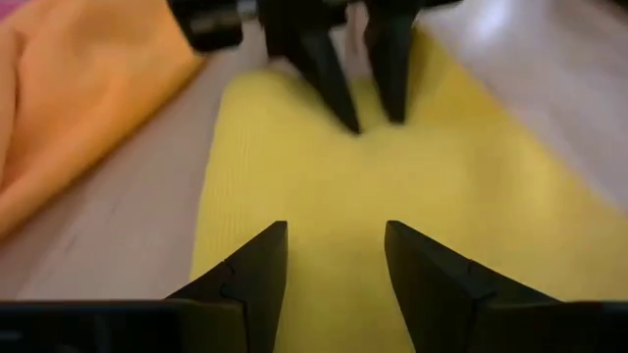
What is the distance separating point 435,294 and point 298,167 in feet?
0.305

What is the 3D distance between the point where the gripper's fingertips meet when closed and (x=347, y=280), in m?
0.022

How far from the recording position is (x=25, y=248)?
0.450 feet

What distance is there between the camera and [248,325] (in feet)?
0.201

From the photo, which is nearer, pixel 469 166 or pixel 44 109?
pixel 469 166

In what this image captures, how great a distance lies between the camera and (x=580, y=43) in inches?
9.80

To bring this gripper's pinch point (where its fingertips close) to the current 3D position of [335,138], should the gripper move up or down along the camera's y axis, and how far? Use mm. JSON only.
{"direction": "up", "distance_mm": 39}

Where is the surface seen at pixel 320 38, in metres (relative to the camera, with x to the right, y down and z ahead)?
(0.004, -0.071, 0.162)

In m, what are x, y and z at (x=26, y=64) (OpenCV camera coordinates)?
(-0.173, -0.069, 0.191)

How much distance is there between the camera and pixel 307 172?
6.01 inches

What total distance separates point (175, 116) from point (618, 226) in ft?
0.759

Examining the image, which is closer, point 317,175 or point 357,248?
point 357,248

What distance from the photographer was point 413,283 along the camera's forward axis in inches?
3.35

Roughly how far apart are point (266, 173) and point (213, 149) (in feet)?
0.095

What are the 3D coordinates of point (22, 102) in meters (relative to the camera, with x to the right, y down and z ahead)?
(-0.162, -0.042, 0.177)

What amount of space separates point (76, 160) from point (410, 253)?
171 mm

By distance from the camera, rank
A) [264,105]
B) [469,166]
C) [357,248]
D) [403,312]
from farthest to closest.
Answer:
[264,105] > [469,166] > [357,248] > [403,312]

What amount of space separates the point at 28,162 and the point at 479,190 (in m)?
0.216

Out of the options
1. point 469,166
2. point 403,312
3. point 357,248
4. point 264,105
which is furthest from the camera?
point 264,105

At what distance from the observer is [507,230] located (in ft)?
0.420

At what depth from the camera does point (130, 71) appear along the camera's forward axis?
0.207 m

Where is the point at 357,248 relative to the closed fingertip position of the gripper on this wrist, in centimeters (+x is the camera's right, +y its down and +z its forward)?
(0.7, 0.9, 1.7)

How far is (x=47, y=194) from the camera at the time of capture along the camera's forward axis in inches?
5.99

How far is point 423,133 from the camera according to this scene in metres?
0.165

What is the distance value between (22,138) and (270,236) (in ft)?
0.538

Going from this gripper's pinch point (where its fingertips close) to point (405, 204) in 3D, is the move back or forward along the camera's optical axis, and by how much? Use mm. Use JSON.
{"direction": "forward", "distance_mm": 31}
